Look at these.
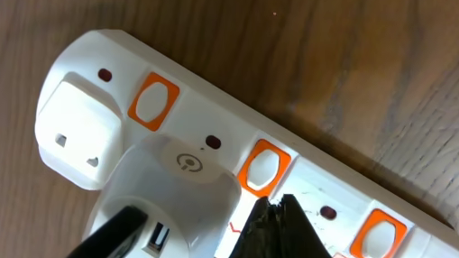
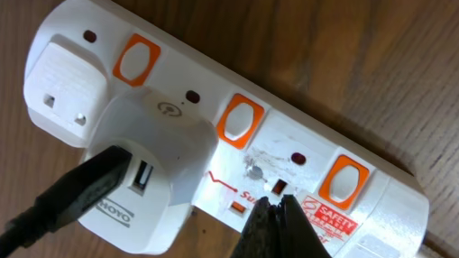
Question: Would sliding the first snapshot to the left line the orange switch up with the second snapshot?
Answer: No.

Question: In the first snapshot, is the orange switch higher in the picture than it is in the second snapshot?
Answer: Yes.

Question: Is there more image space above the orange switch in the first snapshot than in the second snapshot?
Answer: No.

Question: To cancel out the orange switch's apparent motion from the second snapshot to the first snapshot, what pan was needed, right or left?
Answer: Left.

